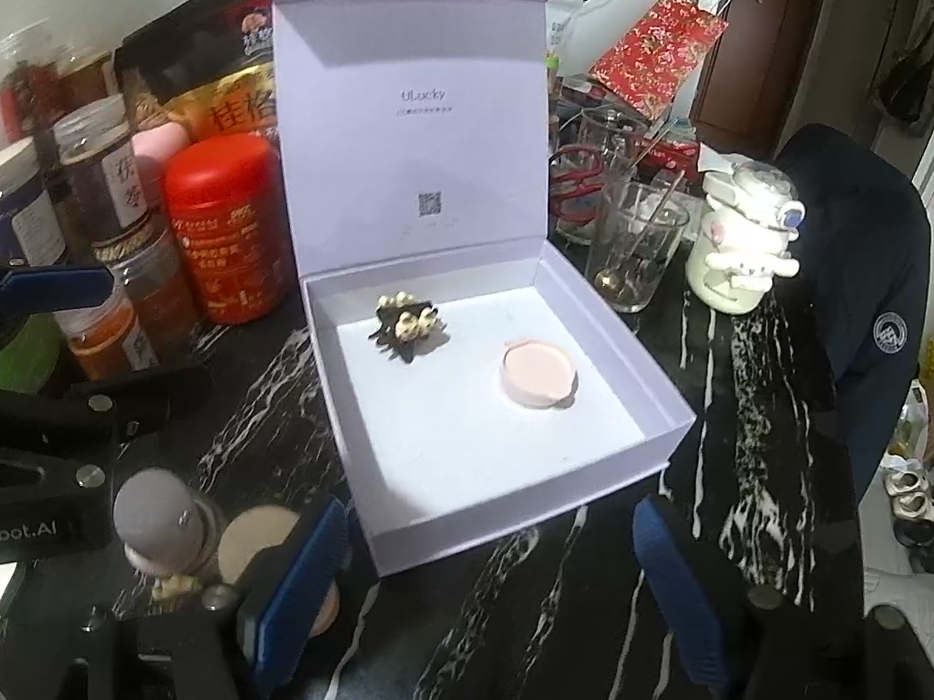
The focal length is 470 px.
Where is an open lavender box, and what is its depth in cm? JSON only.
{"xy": [641, 449], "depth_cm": 29.2}
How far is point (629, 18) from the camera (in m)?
0.77
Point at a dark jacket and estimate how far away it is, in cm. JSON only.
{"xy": [872, 272], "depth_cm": 44.7}
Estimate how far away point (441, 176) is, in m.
0.36
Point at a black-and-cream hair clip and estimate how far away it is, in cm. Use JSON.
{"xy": [407, 324], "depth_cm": 35.2}
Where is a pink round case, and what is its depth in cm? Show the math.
Location: (538, 378)
Endpoints: (500, 374), (578, 374)
Span in pixels = 578 - 500 = 78 px
Real span ≈ 6.2 cm
Distance = focal length · real span / span in pixels = 470 · 6.2 / 78 = 37.4 cm
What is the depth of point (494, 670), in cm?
23.4
